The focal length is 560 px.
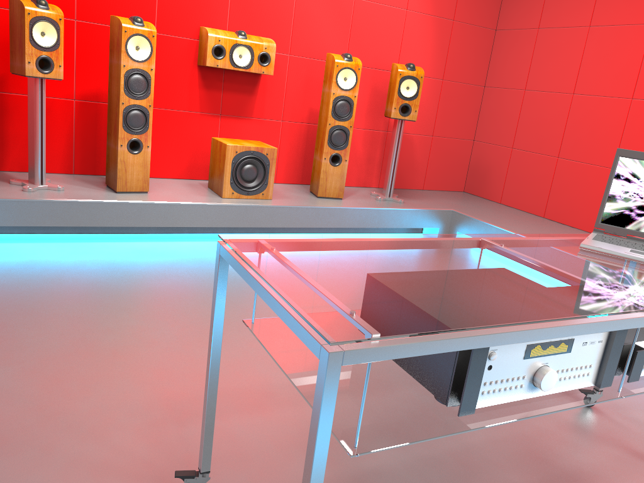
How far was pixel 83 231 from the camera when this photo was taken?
3.40 meters

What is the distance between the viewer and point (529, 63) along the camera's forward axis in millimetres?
4740

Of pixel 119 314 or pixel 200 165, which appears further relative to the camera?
pixel 200 165

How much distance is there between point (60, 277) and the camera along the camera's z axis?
2689 millimetres

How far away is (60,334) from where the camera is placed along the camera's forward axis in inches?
84.3

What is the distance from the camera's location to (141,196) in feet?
11.4

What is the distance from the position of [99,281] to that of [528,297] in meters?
2.19

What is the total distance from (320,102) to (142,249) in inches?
78.4

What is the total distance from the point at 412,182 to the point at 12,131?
127 inches

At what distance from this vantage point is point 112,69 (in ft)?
11.0

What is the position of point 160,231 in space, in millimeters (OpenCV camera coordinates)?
(-1047, -63, 3619)

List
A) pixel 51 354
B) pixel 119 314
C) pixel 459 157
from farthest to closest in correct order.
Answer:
pixel 459 157
pixel 119 314
pixel 51 354

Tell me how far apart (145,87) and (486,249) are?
261 centimetres

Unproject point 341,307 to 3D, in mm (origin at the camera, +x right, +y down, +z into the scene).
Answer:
(32, 109, 927)

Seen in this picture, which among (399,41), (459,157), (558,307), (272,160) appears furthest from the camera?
(459,157)

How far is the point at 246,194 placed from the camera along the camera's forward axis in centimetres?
379

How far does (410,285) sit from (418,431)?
0.88ft

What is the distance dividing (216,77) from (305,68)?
0.72 metres

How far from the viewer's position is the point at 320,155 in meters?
4.14

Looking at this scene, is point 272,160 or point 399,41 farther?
point 399,41

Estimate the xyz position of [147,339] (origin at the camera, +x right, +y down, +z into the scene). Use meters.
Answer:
(-0.69, 0.39, 2.20)

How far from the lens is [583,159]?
4282 mm

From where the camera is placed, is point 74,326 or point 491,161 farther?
point 491,161
